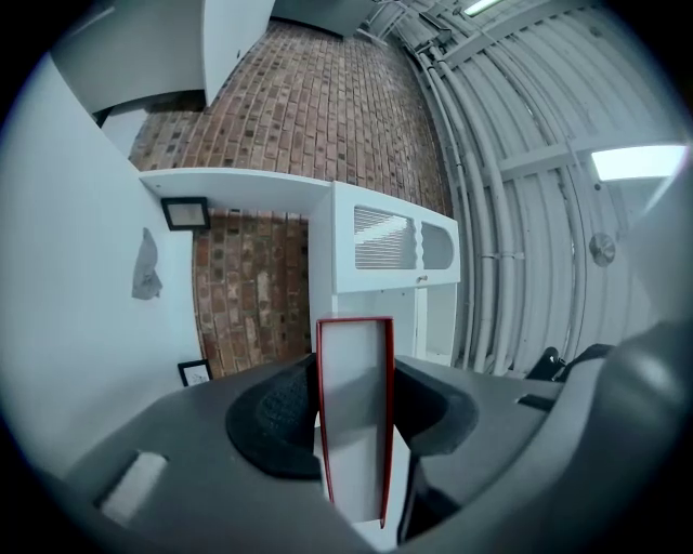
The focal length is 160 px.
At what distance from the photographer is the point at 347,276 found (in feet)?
1.289

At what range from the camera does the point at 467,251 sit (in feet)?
3.916

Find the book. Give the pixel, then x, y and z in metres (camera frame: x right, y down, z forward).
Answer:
(356, 368), at (0.004, 0.048, 0.077)

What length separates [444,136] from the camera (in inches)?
47.09

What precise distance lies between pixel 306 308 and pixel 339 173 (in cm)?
66.5

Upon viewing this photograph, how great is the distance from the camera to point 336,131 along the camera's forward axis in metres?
0.732

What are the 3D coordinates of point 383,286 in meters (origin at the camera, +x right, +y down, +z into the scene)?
(0.095, 0.032, 0.445)

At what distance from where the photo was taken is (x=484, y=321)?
102.7 centimetres

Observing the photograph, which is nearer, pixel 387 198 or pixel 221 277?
pixel 387 198

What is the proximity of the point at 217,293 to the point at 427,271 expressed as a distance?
76.1 cm

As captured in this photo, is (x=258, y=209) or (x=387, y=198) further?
(x=258, y=209)

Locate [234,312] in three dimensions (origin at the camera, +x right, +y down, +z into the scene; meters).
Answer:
(-0.431, 0.141, 0.535)

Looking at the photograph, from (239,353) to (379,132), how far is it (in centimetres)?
144.5

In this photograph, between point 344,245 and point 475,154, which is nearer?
point 344,245

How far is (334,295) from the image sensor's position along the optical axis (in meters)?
0.402

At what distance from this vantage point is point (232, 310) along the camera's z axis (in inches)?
20.92

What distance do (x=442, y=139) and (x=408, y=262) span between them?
1663mm

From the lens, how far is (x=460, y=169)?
1127 mm
